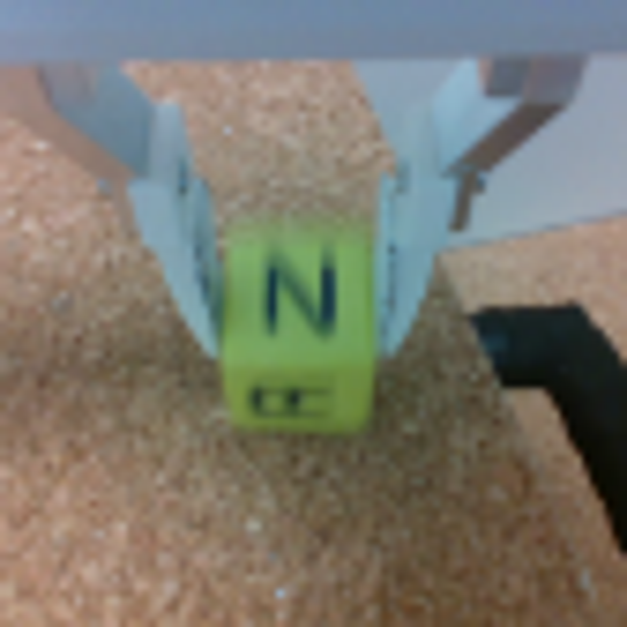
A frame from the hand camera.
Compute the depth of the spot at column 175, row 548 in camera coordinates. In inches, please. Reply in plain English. Close to 7.2 in.
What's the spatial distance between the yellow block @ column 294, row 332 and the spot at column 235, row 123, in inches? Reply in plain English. About 4.6 in apart.
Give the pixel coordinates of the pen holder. The camera can't see the pen holder from here.
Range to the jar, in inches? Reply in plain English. No jar in view, so I can't say.
